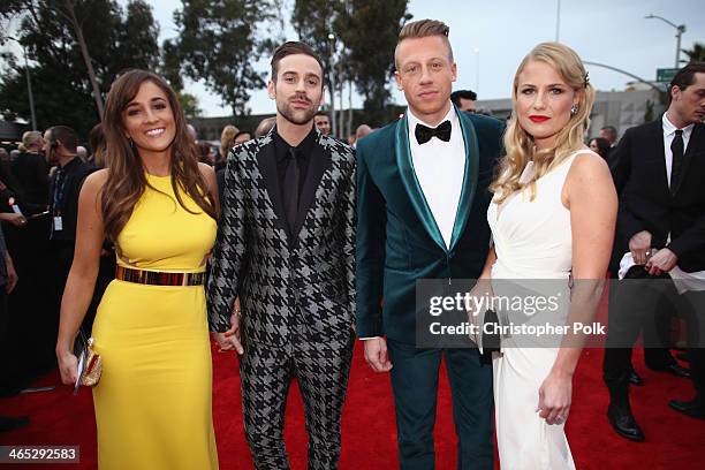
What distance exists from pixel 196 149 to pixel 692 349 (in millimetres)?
3633

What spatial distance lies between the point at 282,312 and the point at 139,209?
810 millimetres

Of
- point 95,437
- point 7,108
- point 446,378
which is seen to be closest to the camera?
point 95,437

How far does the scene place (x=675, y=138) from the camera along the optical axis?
10.2ft

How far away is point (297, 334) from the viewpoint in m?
2.19

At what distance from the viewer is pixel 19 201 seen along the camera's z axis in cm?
498

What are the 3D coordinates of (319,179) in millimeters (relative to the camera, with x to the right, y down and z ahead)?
(-154, -263, 2156)

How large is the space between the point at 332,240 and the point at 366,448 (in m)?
1.70

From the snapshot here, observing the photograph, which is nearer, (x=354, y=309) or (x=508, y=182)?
(x=508, y=182)

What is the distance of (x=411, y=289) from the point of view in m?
2.08

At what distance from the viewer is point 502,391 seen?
73.2 inches

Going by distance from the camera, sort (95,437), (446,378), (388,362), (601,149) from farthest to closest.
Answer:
1. (601,149)
2. (446,378)
3. (95,437)
4. (388,362)

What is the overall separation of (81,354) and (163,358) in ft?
1.15

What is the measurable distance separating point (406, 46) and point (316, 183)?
0.75 metres

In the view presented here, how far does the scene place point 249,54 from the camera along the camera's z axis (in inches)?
1236

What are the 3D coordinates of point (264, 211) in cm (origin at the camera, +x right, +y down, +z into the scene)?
(-41, -11, 213)

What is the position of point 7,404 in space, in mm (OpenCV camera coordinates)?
(-2942, 1449, 3910)

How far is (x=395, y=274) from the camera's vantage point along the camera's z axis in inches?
83.6

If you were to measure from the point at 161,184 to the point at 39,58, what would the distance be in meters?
29.0

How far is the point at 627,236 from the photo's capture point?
3.26m

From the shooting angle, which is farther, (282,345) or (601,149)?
(601,149)

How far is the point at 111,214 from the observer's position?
2.03 m

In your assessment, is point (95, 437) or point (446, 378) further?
point (446, 378)
